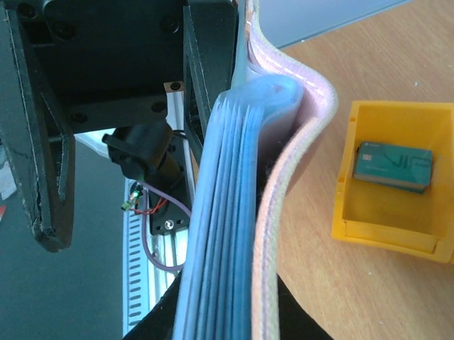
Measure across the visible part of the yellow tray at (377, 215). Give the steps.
True size: about 18.0 cm
Edge pixels: (392, 249), (397, 102)
Apparent size = sqrt((397 - 392)^2 + (249 - 102)^2) = 147 px
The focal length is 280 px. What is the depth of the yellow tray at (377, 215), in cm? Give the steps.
Distance = focal length * true size / apparent size = 280 * 18.0 / 147 = 34.3 cm
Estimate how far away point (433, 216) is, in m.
0.336
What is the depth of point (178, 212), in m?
0.439
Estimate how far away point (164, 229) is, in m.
0.431
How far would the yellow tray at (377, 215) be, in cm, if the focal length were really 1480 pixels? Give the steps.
Distance = focal length * true size / apparent size = 1480 * 18.0 / 147 = 181.2 cm
